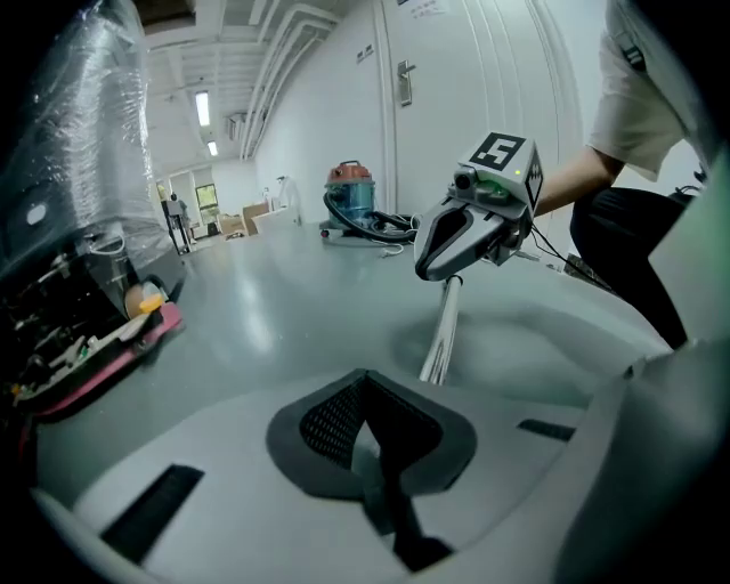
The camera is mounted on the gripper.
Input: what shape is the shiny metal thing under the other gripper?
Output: It's a long, thin, straight rod.
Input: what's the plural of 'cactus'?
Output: cacti (or cactuses)
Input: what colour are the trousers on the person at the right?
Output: black
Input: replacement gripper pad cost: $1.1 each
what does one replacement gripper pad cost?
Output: $1.1
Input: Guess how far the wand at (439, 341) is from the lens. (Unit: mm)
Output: 260
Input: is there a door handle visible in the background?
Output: yes
